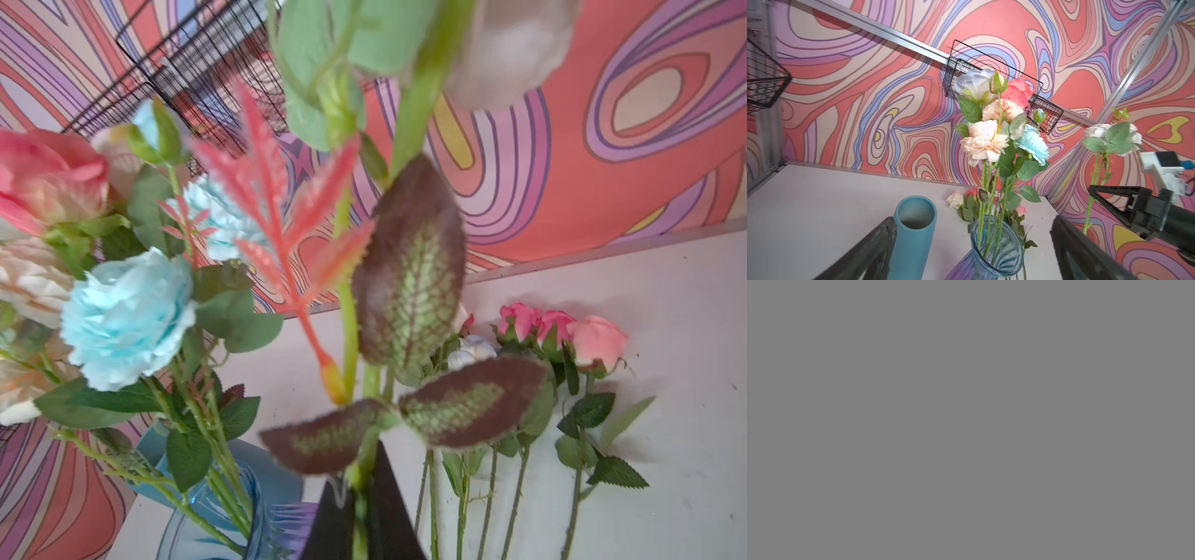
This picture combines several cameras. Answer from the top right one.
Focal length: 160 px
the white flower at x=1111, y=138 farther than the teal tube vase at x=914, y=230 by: 10.7 cm
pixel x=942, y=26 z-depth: 49.0 cm
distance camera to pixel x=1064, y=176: 88.7 cm
